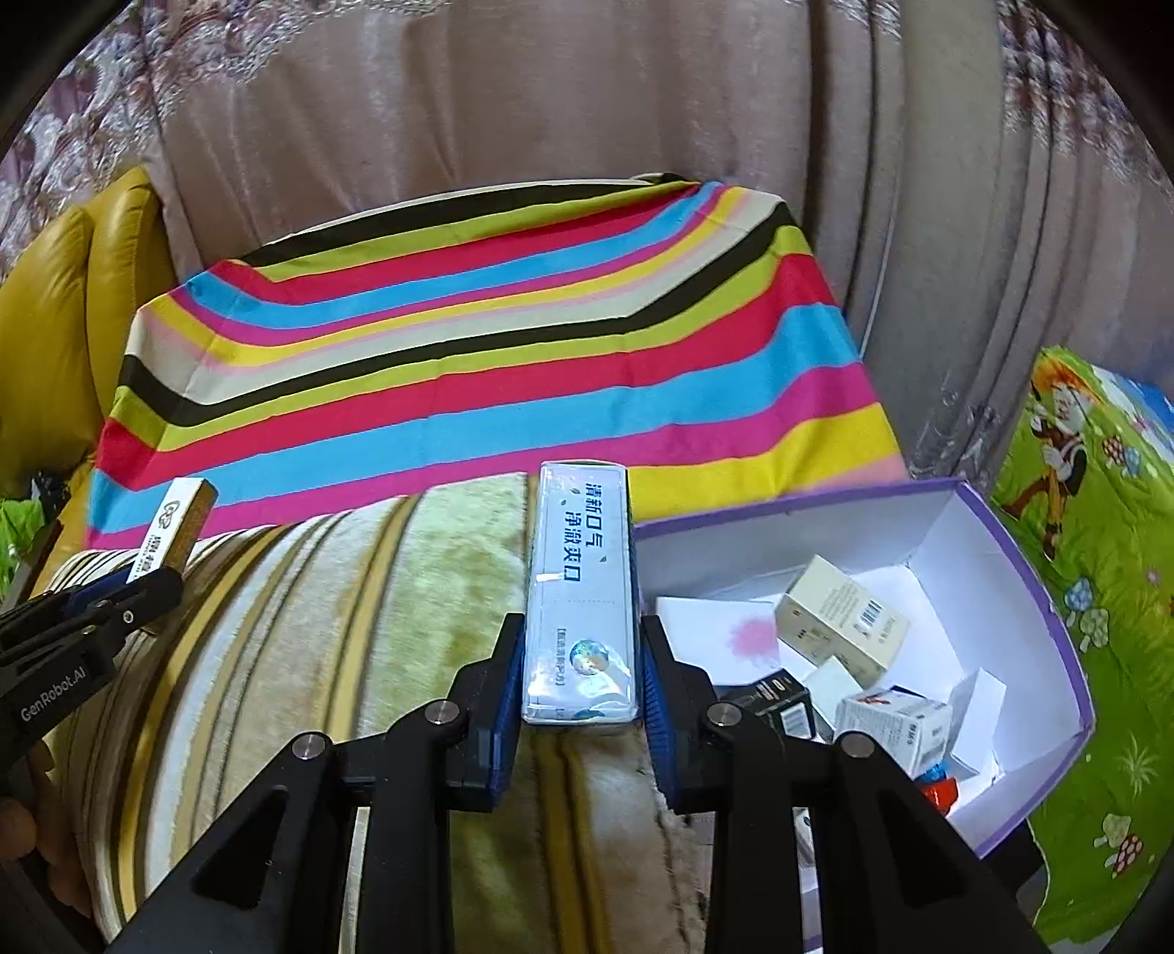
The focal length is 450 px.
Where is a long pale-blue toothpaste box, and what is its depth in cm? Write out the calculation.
Pixel: (580, 587)
Edge pixels: (528, 593), (637, 593)
Span in the image = 637 - 528 = 109 px
Physical span ≈ 2.5 cm
Depth = focal length · physical span / span in the image = 450 · 2.5 / 109 = 10.3 cm
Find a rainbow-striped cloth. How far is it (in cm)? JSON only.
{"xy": [478, 366], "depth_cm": 41.4}
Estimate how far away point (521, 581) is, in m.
0.171
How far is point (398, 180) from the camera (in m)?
0.542
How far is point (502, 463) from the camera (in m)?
0.312
